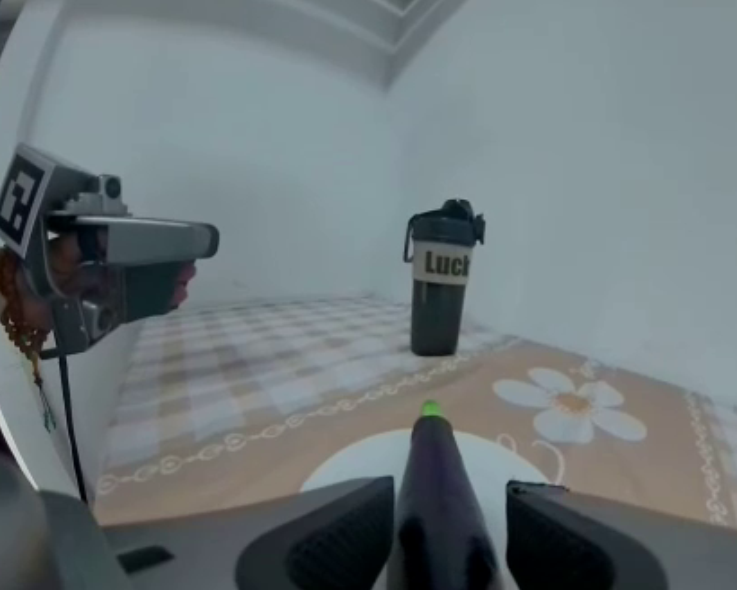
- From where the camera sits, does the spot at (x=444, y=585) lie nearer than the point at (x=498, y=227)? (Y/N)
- Y
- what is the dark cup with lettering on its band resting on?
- It's standing on the patterned tablecloth.
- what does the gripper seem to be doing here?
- handling a dark, green-tipped object over a table
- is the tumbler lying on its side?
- no, it's upright
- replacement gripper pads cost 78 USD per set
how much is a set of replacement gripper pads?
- 78 USD
